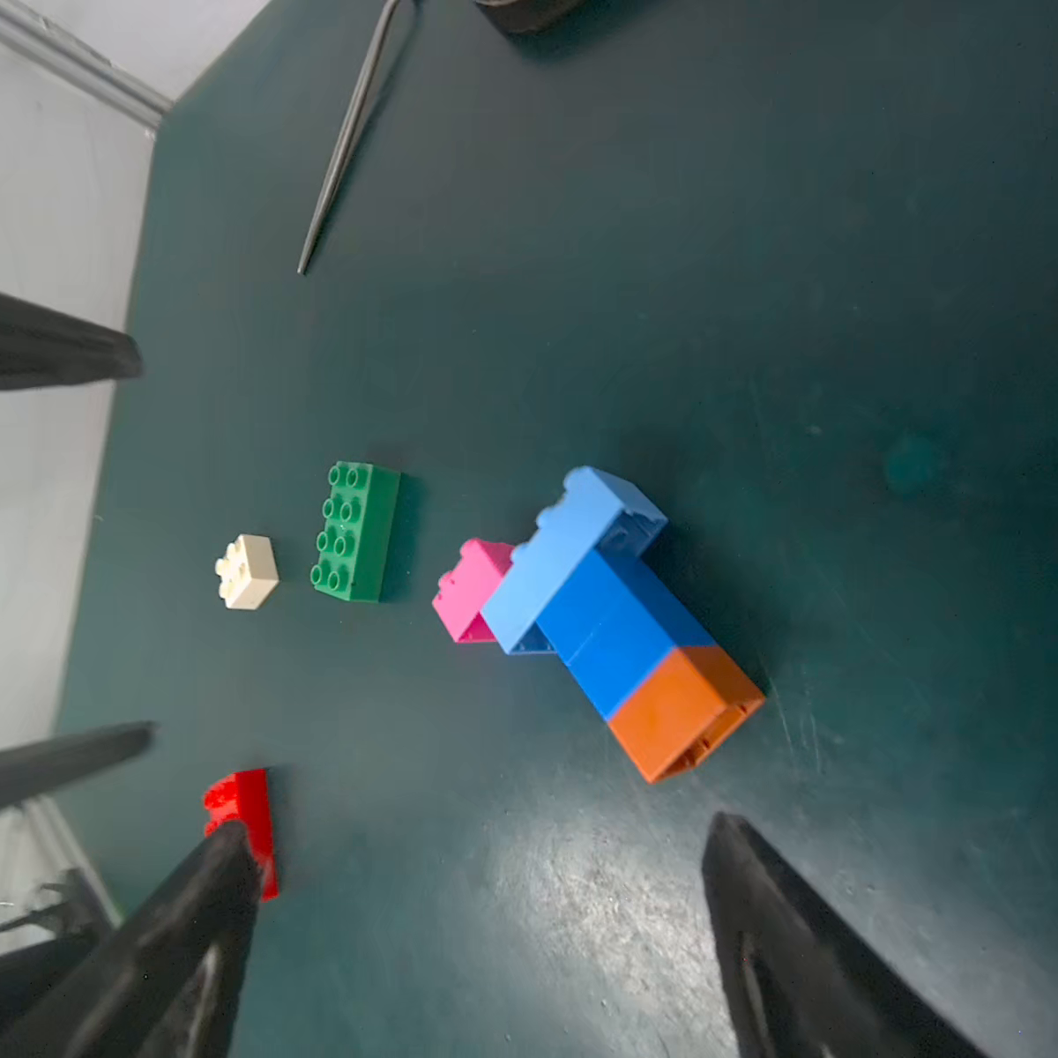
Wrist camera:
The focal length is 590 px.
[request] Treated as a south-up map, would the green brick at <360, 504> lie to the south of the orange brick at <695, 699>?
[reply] yes
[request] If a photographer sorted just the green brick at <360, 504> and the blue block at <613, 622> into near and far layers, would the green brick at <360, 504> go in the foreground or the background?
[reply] the background
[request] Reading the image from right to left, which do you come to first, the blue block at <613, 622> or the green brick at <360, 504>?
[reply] the blue block
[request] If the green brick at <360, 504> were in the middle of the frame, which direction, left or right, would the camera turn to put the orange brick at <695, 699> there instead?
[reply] right
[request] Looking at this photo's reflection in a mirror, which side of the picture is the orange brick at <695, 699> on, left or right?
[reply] left
